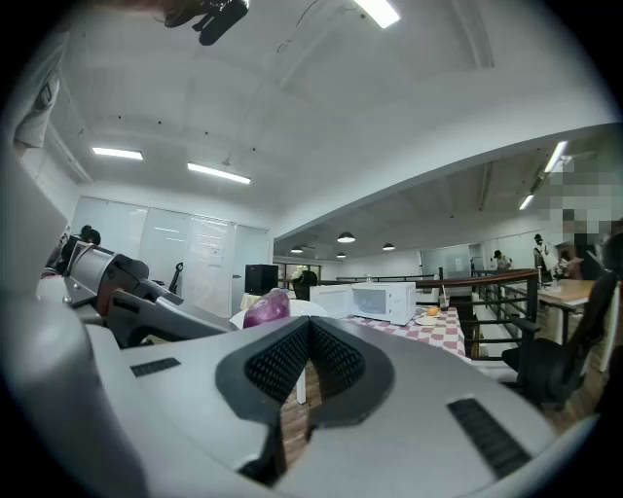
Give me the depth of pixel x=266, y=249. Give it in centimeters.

About 399.9cm

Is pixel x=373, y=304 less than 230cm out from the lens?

Yep

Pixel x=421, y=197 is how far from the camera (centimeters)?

About 346.9cm

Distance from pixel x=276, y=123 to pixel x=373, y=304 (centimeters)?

About 315.4cm

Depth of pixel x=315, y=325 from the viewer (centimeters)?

About 9.5cm

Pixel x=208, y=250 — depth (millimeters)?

About 3108mm

